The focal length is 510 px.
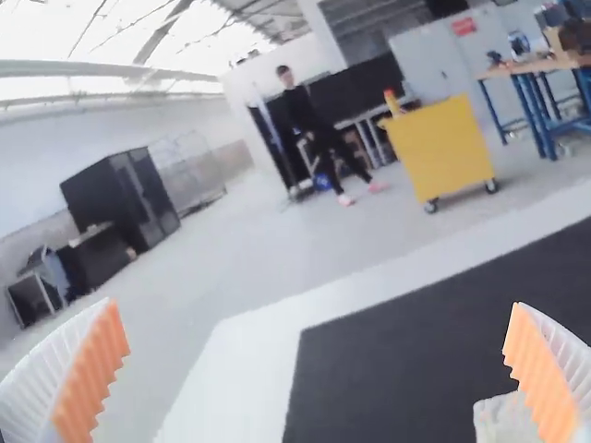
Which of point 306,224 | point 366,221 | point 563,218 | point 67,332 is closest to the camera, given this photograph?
point 67,332

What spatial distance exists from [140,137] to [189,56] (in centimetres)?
210.2

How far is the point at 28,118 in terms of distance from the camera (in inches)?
220.08

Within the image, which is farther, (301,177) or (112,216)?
(301,177)

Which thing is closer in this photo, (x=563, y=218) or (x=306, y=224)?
(x=563, y=218)

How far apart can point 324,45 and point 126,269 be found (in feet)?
15.00

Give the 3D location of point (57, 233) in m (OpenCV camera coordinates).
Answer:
(-3.472, 0.043, 5.970)

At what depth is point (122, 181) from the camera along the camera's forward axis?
21.699ft

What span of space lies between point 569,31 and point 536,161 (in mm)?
1661

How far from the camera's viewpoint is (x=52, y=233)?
5.86 meters

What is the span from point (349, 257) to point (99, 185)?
440.4 centimetres

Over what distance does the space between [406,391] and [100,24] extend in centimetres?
679.1

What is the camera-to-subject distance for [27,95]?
528.2 centimetres

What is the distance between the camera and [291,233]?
535.1cm

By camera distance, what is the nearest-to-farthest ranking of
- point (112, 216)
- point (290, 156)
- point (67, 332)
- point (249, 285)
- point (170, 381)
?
1. point (67, 332)
2. point (170, 381)
3. point (249, 285)
4. point (112, 216)
5. point (290, 156)

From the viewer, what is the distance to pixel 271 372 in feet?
2.77

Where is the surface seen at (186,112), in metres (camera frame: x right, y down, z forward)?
(-2.574, -2.306, 9.407)

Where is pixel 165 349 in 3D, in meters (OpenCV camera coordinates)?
(-1.078, 0.837, 3.376)

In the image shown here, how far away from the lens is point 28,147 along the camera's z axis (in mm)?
5542

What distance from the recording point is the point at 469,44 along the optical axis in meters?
6.91

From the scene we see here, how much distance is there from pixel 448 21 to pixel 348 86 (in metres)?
1.92

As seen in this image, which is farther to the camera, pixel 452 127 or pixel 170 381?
pixel 452 127

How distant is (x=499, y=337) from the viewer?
643 mm
